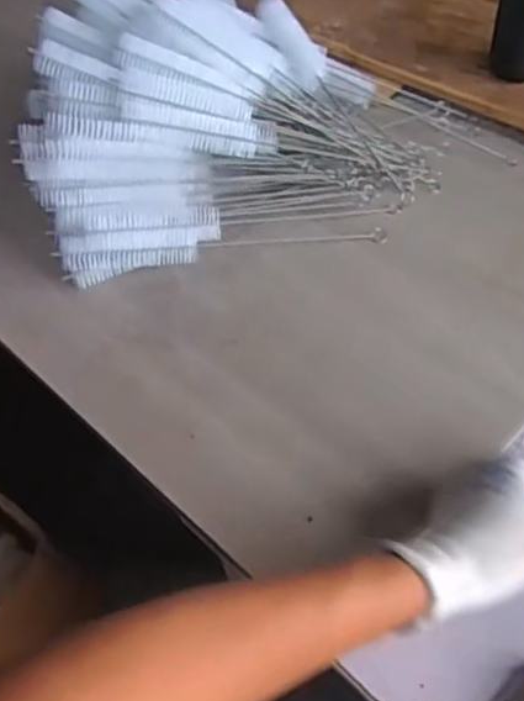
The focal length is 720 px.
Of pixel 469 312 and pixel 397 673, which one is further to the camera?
pixel 469 312

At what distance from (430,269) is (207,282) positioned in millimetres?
217

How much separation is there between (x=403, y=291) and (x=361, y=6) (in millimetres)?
507

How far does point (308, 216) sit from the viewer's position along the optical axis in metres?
0.741

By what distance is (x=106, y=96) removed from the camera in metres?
0.694

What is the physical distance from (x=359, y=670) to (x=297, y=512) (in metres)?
0.119

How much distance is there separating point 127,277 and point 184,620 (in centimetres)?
44.3

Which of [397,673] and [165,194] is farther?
[165,194]

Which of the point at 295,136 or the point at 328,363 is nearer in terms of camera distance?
the point at 328,363

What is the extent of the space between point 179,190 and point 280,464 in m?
0.302

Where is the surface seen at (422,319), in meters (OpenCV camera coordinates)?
(0.148, -0.029, 0.668)

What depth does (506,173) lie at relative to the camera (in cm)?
76.5

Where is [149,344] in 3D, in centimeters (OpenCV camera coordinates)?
(-10.4, -0.5, 67.0)

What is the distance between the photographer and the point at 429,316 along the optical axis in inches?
26.34

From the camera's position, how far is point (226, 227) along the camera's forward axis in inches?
29.02

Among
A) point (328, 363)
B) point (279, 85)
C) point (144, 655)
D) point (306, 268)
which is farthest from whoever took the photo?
point (279, 85)

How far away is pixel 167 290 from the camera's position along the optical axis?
2.345 ft

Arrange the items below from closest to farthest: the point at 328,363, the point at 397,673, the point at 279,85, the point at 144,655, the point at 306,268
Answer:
the point at 144,655
the point at 397,673
the point at 328,363
the point at 306,268
the point at 279,85

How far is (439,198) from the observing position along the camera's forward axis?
0.753 metres

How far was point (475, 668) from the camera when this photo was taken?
47.0 centimetres

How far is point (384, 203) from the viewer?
2.454 feet

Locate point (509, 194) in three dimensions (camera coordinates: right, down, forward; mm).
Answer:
(253, -159, 745)

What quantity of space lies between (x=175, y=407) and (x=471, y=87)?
1.738 ft
